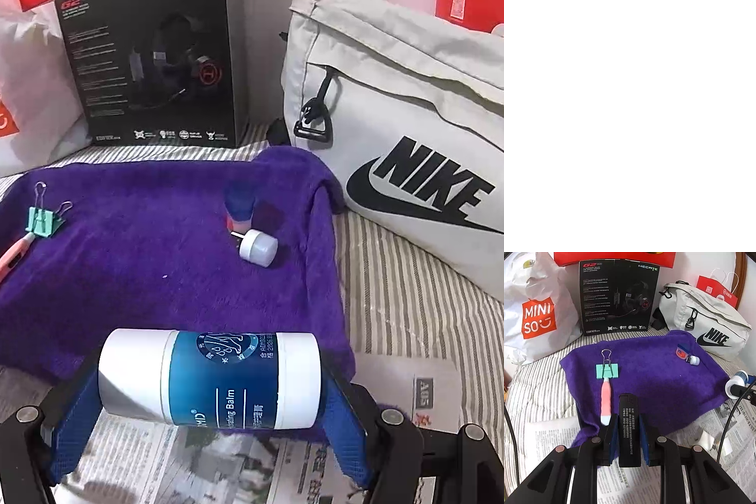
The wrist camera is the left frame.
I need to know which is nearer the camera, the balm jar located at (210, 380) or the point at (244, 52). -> balm jar located at (210, 380)
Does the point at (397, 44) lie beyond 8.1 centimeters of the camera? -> yes
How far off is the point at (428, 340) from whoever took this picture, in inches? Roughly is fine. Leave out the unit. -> 8
